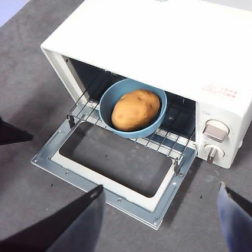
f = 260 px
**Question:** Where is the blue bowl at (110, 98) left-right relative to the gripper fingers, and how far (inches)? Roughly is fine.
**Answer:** 4 inches to the left

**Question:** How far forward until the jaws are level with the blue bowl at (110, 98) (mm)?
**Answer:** 351 millimetres

